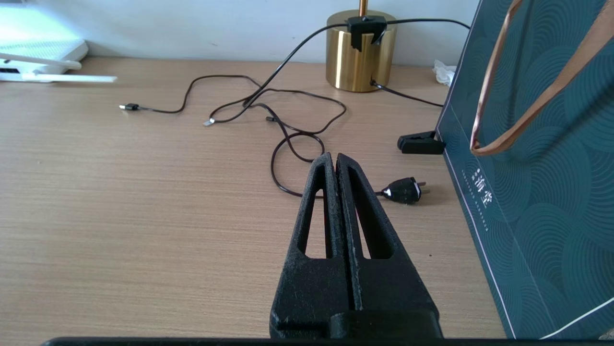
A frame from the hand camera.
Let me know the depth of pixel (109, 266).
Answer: 322 millimeters
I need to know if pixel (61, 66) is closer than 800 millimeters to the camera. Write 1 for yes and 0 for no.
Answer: 1
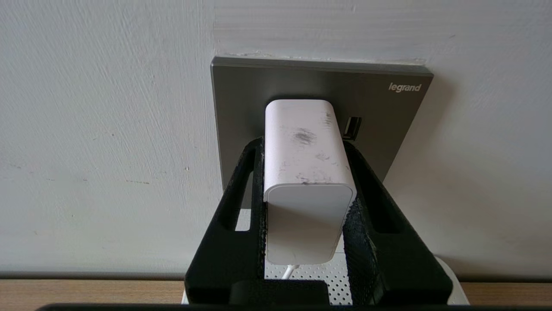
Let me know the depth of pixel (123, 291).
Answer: 229 millimeters
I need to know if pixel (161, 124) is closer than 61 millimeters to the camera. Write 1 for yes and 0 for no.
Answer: 0
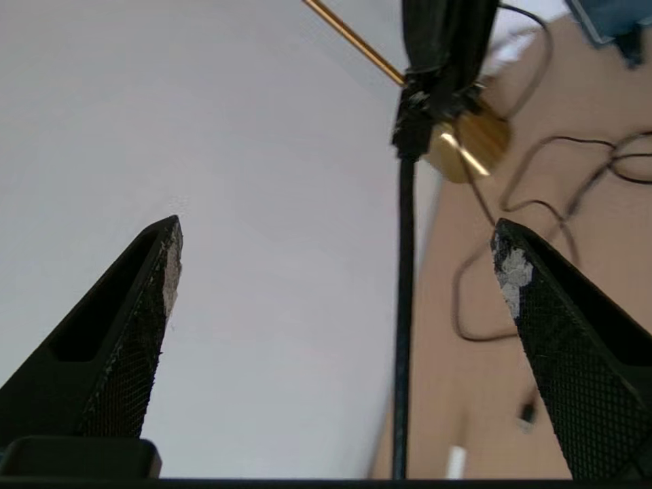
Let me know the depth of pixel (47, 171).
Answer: 386 millimeters
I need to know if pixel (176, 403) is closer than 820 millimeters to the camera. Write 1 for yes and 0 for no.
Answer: 1
